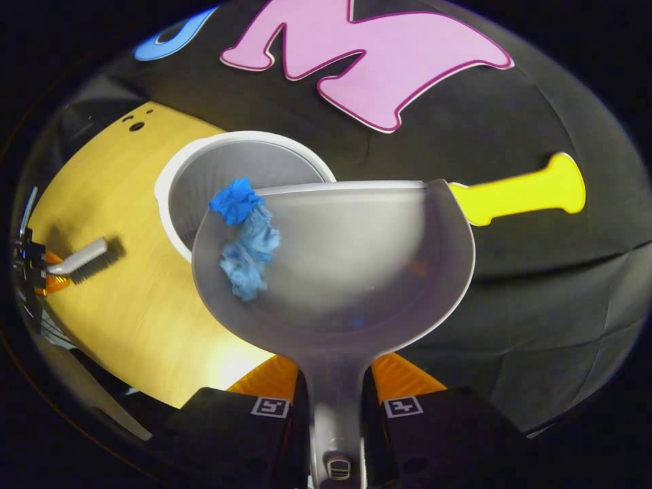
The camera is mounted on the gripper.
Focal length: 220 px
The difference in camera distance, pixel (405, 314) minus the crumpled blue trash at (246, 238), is -3 centimeters.
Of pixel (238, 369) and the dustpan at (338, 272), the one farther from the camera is pixel (238, 369).
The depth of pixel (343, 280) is 16 centimeters.
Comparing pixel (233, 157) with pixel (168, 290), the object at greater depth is pixel (168, 290).
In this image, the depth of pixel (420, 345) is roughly 68 centimeters.
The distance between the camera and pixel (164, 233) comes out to 41 centimeters.
